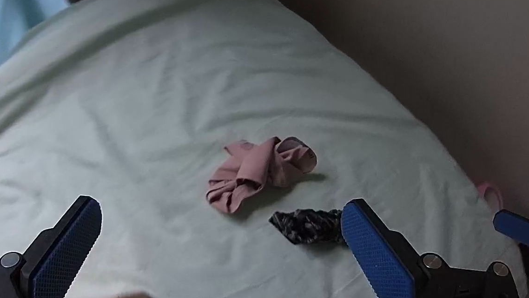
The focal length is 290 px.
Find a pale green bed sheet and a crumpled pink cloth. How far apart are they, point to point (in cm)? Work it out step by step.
Pale green bed sheet: pixel (129, 113), depth ≈ 42.9 cm
Crumpled pink cloth: pixel (260, 176), depth ≈ 33.0 cm
Gap across the image ≈ 20.2 cm
Depth gap = 42.9 - 33.0 = 9.9 cm
Distance = √(gap across the image² + depth gap²) = √(20.2² + 9.9²) = 22.5 cm
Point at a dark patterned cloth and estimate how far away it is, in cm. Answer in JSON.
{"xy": [308, 227], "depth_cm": 30.4}
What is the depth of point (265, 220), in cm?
34.8
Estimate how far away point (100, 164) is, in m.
0.386
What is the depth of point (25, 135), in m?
0.410
